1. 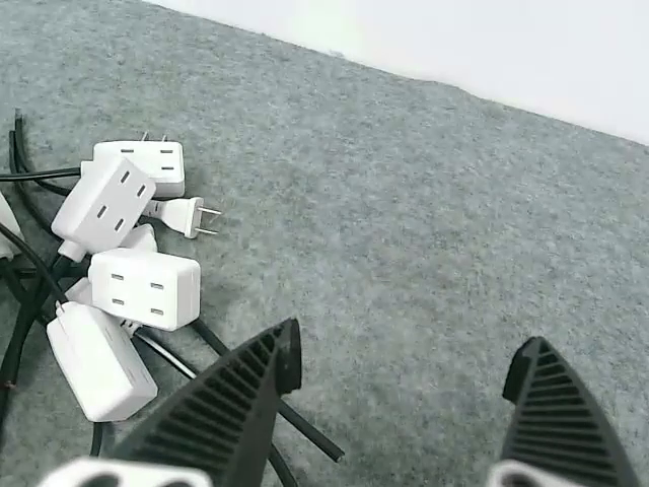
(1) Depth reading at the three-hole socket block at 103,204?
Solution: 9.2 inches
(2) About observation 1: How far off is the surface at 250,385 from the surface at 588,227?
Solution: 12.8 inches
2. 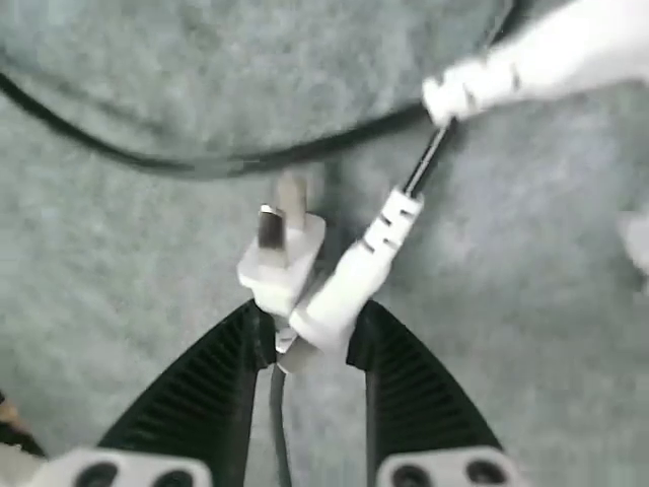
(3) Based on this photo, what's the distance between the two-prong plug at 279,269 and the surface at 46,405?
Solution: 6.6 inches
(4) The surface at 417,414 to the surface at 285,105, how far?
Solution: 3.1 inches
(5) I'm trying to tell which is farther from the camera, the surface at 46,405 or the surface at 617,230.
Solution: The surface at 46,405
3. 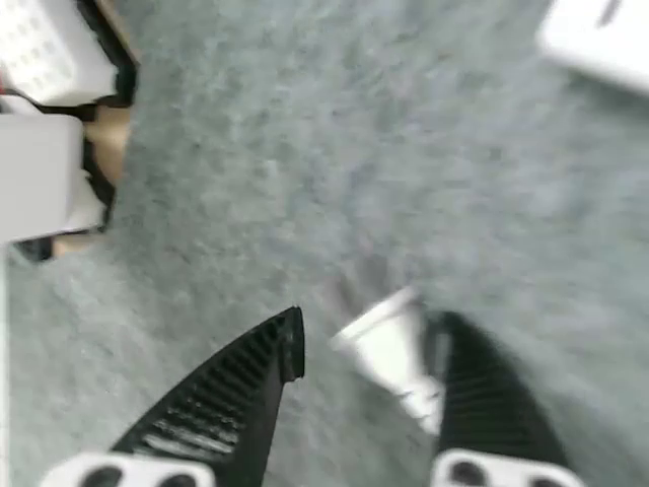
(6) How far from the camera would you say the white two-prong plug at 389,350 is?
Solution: 5.0 inches
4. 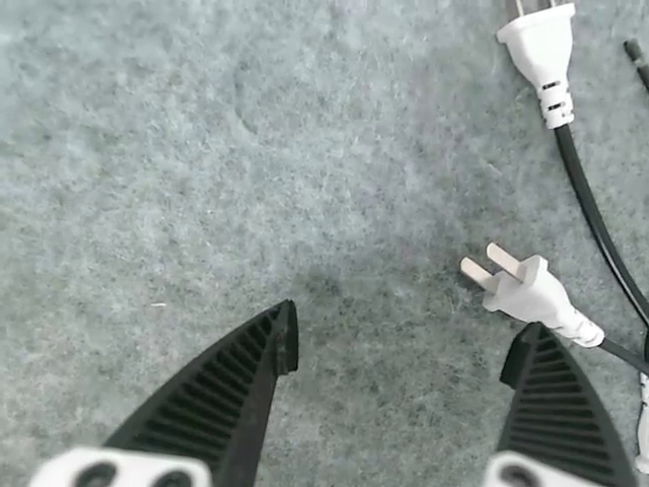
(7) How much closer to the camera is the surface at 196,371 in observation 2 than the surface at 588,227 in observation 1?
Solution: 9.6 inches
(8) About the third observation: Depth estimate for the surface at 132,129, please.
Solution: 6.4 inches
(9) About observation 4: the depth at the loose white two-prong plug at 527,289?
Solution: 5.9 inches
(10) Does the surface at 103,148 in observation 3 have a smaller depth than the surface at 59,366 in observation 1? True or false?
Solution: True
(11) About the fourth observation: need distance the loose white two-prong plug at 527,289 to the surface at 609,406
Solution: 3.0 inches
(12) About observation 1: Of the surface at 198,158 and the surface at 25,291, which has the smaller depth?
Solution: The surface at 25,291
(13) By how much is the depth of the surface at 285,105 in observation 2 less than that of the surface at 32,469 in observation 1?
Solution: 3.0 inches
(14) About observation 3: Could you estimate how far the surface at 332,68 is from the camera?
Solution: 4.8 inches
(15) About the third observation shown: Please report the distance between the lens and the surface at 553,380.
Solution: 4.7 inches
